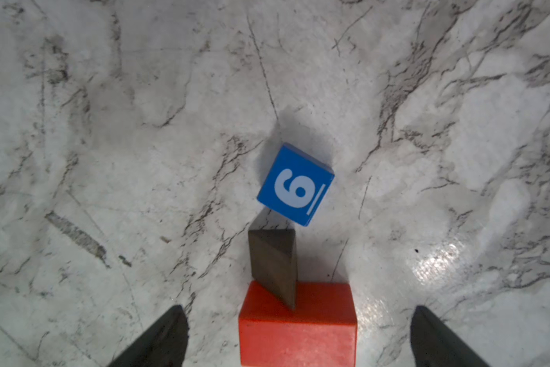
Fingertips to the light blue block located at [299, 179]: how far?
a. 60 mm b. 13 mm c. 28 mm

a

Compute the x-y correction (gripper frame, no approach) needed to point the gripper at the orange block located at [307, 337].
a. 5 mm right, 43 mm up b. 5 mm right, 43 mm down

b

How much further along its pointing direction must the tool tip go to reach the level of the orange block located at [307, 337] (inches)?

0.9 in

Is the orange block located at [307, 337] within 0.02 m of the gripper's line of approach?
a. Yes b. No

b

